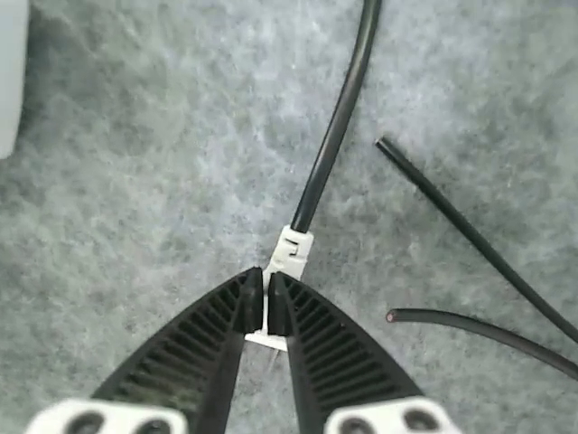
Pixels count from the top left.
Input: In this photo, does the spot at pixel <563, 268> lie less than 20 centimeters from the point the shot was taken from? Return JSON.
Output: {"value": true}
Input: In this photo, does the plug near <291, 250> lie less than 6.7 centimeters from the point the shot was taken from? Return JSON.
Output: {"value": false}
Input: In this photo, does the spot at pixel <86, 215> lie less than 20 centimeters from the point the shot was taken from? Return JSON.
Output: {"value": true}
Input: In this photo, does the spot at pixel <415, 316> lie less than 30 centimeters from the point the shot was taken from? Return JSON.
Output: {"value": true}
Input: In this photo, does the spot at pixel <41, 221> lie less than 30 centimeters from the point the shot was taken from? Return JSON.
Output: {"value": true}
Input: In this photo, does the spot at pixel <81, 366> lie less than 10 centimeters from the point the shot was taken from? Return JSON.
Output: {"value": false}
